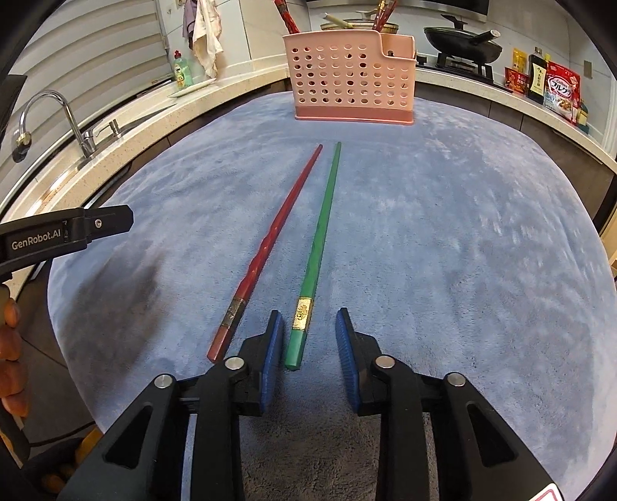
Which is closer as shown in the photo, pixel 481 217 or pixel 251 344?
pixel 251 344

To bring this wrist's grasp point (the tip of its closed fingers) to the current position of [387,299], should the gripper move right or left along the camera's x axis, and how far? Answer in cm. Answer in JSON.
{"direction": "right", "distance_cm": 4.3}

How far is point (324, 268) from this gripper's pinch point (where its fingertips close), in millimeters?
36

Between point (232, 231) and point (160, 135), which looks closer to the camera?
point (232, 231)

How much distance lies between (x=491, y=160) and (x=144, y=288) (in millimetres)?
397

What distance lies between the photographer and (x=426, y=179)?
0.648 feet

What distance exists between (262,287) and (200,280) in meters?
0.047

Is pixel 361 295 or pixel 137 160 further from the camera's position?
pixel 137 160

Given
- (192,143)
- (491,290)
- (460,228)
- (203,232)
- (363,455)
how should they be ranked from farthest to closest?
(192,143) → (203,232) → (460,228) → (491,290) → (363,455)

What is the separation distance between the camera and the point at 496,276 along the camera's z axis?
0.415 feet

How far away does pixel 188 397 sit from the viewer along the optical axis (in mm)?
64

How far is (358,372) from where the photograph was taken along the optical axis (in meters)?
0.075

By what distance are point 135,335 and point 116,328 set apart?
1.00 inches

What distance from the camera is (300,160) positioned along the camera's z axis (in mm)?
236

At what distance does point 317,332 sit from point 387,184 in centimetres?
14.5

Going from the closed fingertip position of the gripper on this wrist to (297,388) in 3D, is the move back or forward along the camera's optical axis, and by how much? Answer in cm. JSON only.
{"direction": "back", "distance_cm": 2.4}

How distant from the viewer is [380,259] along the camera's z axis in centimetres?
14.8

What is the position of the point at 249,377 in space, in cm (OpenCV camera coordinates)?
(-2.1, 4.1, 7.4)

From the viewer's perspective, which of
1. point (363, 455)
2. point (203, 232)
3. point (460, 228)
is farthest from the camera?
point (203, 232)

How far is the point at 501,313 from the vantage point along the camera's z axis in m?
0.110

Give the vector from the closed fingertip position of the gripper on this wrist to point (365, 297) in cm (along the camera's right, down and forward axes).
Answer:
(3.0, -1.5, 0.3)

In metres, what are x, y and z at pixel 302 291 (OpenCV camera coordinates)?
(-0.004, 0.018, 0.134)

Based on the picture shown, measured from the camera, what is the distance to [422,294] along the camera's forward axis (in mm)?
129

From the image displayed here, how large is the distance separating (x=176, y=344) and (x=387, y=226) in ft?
0.534

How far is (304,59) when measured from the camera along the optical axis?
251mm

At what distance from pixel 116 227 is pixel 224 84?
644mm

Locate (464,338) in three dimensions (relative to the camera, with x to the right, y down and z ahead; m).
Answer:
(0.085, 0.044, 0.107)
